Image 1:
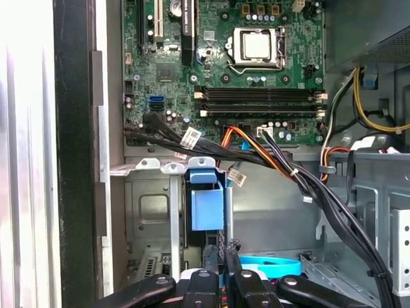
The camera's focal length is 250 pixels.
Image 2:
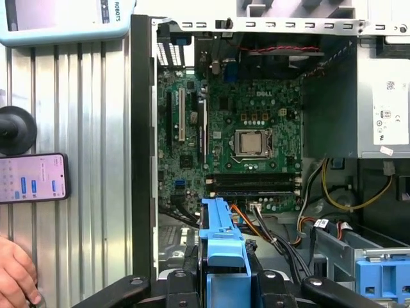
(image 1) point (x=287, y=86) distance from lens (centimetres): 31
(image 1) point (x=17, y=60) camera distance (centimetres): 30
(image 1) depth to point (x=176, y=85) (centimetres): 30
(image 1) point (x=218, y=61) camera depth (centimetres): 31
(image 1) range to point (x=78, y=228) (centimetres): 14
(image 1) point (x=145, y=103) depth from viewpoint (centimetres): 30
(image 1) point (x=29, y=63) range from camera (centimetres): 30
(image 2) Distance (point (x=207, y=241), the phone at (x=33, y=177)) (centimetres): 40
